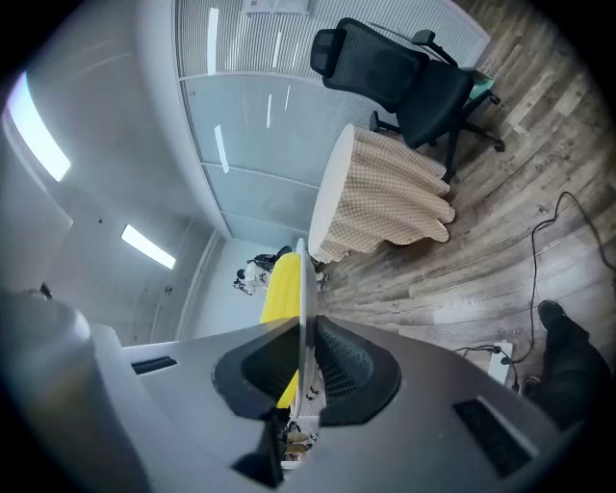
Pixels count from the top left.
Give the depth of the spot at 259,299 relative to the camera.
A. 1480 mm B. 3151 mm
B
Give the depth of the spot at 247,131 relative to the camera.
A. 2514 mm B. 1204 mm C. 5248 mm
B
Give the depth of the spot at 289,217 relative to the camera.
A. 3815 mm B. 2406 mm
B
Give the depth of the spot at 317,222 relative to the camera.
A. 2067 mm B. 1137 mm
B
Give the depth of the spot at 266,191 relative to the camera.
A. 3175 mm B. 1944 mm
B
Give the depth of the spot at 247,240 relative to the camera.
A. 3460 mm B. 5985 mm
A
